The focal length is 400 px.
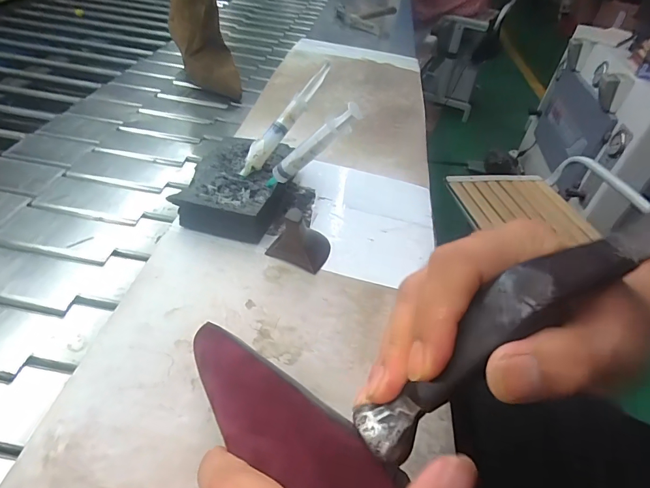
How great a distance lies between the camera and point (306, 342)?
30.1 centimetres

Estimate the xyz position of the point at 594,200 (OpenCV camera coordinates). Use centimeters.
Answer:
(87.3, -14.0, 131.0)

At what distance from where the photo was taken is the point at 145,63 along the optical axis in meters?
0.829

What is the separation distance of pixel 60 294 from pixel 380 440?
0.341 meters

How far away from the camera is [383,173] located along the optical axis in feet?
1.608

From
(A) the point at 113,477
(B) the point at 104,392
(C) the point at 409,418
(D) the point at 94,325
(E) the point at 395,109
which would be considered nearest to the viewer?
(C) the point at 409,418

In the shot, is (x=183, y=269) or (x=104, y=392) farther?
(x=183, y=269)

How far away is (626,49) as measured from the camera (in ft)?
4.536

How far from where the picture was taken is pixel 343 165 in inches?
19.13

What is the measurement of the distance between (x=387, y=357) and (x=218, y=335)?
10.2 centimetres

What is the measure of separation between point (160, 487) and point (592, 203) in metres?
1.476

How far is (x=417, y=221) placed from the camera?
1.397ft

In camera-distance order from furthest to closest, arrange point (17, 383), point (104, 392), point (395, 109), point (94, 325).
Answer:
point (395, 109), point (94, 325), point (17, 383), point (104, 392)

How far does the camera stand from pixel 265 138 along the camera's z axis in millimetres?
388

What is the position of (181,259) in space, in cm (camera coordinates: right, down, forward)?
(-12.4, 1.3, 34.8)

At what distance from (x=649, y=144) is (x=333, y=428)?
1373mm

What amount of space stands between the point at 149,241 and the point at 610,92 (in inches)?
56.48

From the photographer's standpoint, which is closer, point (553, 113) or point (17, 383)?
point (17, 383)

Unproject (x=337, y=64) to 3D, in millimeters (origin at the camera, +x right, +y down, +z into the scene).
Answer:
(24, -334, 755)

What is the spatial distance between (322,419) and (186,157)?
0.483 m

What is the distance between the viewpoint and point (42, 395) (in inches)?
12.04

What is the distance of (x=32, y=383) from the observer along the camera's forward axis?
312 millimetres

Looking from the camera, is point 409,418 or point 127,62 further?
point 127,62
